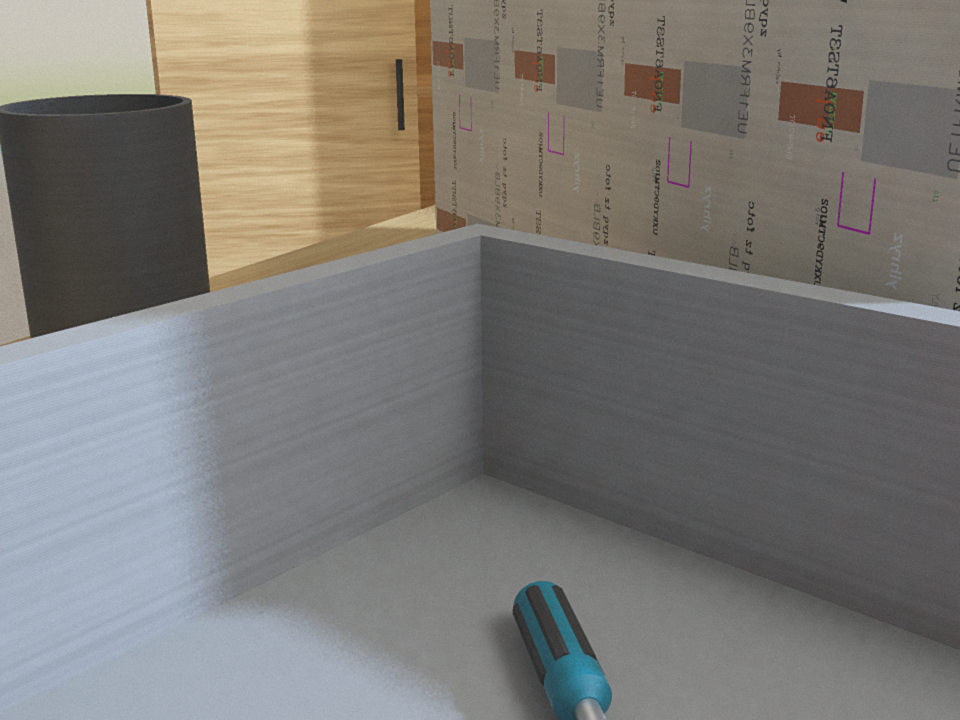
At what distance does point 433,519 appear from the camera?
301mm

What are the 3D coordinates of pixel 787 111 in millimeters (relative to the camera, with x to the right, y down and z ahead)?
(80, -65, 288)

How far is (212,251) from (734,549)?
64.68 inches

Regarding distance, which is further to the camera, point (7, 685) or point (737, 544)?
point (737, 544)

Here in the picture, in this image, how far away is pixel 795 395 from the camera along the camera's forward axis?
0.824ft

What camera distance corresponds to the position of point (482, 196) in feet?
1.476

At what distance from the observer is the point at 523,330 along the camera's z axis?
0.302 m

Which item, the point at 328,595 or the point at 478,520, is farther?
the point at 478,520

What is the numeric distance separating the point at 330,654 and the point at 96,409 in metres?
0.073

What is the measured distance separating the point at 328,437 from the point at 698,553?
0.098 metres

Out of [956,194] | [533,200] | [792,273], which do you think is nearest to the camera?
[956,194]

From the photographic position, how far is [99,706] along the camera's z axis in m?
0.226

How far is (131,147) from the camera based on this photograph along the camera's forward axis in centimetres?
37.9

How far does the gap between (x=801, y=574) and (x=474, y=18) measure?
26.1cm

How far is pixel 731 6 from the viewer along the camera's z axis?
301 millimetres

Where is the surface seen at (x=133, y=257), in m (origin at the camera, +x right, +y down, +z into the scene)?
(-0.122, -0.036, 0.390)

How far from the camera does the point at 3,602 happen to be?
0.219m
